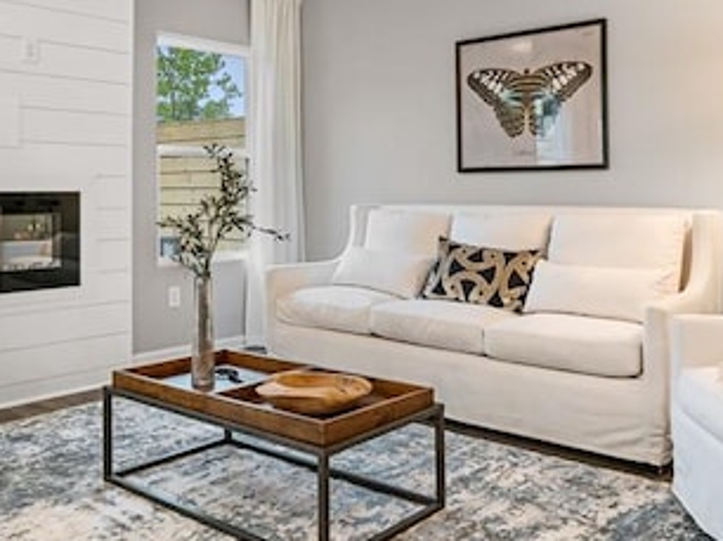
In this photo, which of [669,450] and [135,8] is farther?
[135,8]

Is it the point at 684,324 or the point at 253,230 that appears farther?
the point at 253,230

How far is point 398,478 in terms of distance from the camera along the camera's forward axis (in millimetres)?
2992

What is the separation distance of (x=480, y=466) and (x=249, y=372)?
945 mm

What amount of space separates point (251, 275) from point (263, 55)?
1468 mm

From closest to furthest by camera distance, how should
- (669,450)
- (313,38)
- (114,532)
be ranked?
1. (114,532)
2. (669,450)
3. (313,38)

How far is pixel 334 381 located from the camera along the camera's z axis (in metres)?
2.64

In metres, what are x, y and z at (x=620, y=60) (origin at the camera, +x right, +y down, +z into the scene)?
(1.34, -1.09, 4.08)

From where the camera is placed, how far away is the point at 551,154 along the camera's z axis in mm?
4376

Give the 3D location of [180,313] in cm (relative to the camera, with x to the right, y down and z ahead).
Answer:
(-113, 25, 507)

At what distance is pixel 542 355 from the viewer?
3.34m

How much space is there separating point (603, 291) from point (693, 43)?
4.45 ft

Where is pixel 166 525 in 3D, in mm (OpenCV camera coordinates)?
(-607, 782, 2581)

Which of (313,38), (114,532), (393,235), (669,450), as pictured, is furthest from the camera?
(313,38)

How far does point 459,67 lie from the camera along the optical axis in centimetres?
472

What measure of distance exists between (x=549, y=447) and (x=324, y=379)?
120 centimetres

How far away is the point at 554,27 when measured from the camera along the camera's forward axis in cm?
429

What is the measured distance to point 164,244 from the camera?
498 centimetres

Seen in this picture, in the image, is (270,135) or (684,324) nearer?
(684,324)

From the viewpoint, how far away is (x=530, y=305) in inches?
147

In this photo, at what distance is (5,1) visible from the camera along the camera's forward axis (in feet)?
12.5

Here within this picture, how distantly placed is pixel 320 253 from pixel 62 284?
1929 mm

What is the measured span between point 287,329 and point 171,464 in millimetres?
1342
